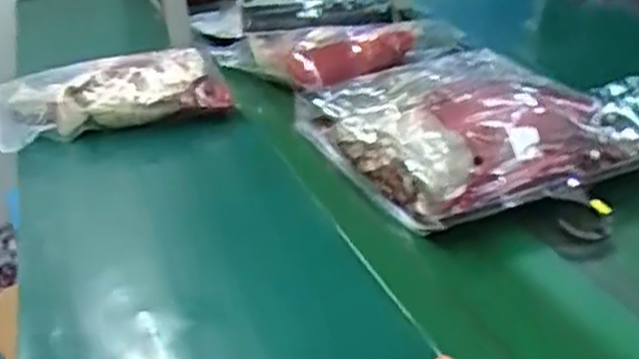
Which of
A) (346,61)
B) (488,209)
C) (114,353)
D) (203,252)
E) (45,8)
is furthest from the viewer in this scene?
(45,8)

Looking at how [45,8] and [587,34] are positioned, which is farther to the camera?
[45,8]

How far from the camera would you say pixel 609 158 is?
0.816 m

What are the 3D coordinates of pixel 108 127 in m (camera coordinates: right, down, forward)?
(-0.329, -0.082, 1.190)

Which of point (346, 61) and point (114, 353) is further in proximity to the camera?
point (346, 61)

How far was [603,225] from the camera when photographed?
2.509 ft

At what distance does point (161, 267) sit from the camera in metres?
1.467

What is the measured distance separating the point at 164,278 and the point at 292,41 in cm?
53.4

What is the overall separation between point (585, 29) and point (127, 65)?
36.37 inches

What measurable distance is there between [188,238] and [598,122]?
0.781m

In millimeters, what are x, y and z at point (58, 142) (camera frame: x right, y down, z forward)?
(-400, -57, 1168)

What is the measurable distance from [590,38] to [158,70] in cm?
89.6

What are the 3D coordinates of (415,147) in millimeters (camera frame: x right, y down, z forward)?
(105, -34, 860)

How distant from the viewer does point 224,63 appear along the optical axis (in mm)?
1379

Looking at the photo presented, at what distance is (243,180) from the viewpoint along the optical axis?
1.244 m

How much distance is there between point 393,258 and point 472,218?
0.095 m

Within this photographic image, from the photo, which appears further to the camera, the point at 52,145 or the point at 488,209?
the point at 52,145

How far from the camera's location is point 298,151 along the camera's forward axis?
114.1cm

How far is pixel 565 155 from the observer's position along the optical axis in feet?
2.672

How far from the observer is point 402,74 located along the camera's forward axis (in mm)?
1053

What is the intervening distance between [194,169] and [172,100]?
5.31 inches

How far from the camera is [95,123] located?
1.150m

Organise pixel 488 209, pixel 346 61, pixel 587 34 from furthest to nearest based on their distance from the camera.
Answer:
1. pixel 587 34
2. pixel 346 61
3. pixel 488 209
